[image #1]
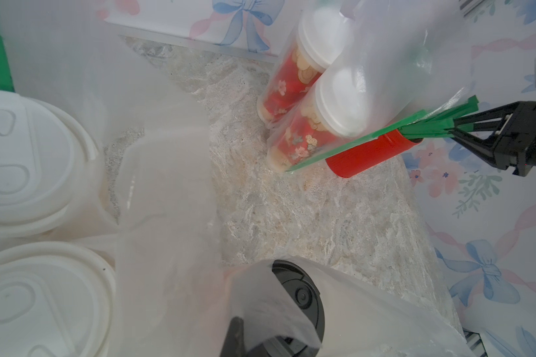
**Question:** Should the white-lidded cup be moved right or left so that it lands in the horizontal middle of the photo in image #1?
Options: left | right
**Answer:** right

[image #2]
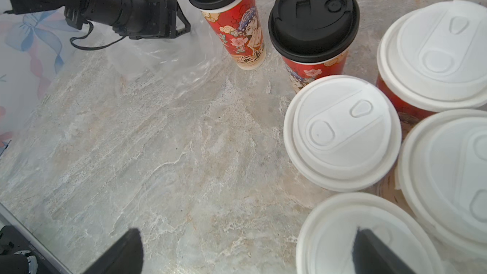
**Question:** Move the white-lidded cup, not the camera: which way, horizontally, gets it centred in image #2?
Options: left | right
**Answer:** left

